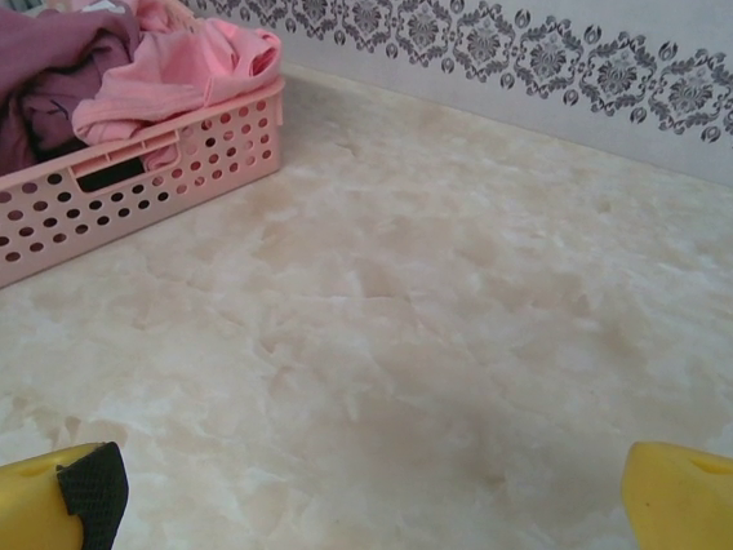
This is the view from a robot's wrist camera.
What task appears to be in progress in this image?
The task appears to involve handling the fabric items in the basket, although the gripper is not holding anything visible.
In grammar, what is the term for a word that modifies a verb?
An adverb.
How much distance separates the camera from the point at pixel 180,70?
The camera is 36.6 centimeters from the point at pixel 180,70.
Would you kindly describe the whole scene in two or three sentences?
A cream and beige surface with a marbled pattern occupies most of the view, and it is largely empty. At the upper left stands a pink plastic basket with round holes, holding pink and purple cloth. A pale wall with a dark ornamental border runs along the back, and two yellow gripper tips are visible at the lower corners.
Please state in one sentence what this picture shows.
The picture shows a pink perforated basket filled with pink and purple fabric items, resting on a beige marbled surface.
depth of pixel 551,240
The camera is 39.0 centimeters from pixel 551,240.
